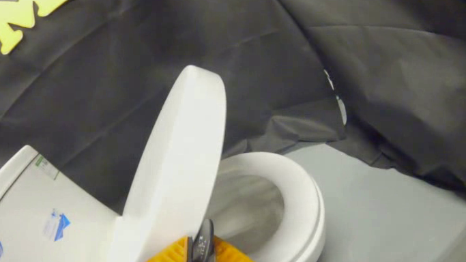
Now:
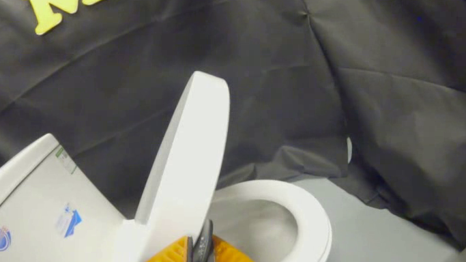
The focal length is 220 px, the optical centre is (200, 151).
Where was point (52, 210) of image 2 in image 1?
[38, 217]
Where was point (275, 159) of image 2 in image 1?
[267, 131]
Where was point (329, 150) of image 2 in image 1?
[321, 113]
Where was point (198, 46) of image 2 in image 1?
[162, 33]
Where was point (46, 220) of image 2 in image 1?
[34, 226]
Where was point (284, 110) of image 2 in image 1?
[265, 81]
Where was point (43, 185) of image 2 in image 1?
[27, 194]
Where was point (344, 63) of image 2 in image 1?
[314, 23]
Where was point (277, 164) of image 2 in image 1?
[270, 136]
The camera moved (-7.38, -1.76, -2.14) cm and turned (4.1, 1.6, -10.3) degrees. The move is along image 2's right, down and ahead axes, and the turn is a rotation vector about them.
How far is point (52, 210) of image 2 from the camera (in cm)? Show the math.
Same point in image 1: (38, 217)
Lens distortion: too large to triangulate
Estimated depth ≈ 34.0 cm
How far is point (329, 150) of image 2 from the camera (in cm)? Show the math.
Same point in image 1: (321, 113)
Lens distortion: too large to triangulate
Estimated depth ≈ 101.1 cm
